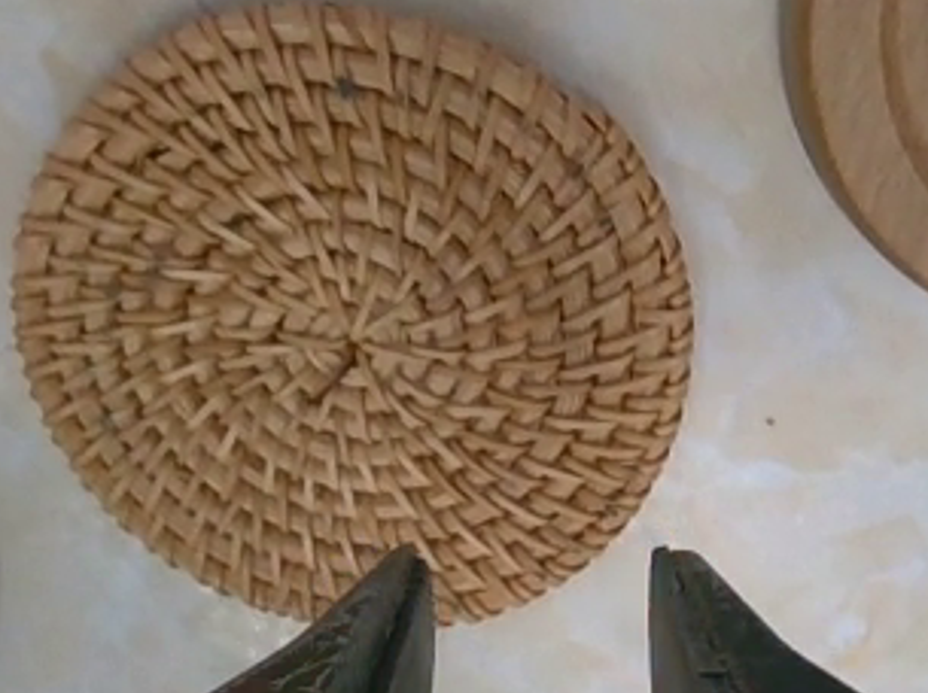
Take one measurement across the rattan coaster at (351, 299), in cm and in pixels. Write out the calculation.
True span ≈ 9.8 cm
Edges: (16, 304), (688, 317)
Apparent span = √((688 − 16)² + (317 − 304)²) = 672 px
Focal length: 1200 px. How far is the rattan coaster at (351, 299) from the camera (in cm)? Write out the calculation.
Distance from the camera = focal length × true span ÷ apparent span = 1200 × 9.8 ÷ 672 = 17.5 cm
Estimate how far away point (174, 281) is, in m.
0.171
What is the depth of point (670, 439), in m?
0.179
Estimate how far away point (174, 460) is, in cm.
18.5
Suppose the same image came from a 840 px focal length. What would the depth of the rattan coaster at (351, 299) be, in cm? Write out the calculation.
Distance from the camera = focal length × true span ÷ apparent span = 840 × 9.8 ÷ 672 = 12.2 cm
